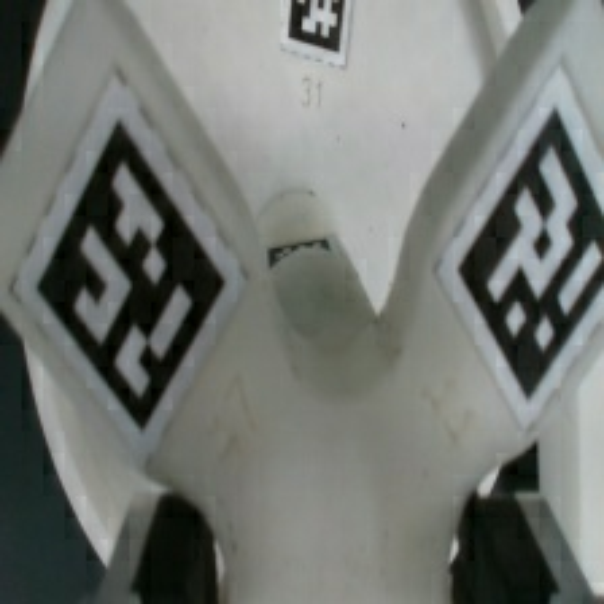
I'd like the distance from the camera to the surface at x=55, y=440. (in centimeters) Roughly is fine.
16 centimetres
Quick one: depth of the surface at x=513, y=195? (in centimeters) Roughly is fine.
6 centimetres
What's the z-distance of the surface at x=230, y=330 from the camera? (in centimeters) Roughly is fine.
6 centimetres
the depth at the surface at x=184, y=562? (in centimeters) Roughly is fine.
7 centimetres
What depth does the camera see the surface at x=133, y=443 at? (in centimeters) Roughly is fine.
7 centimetres
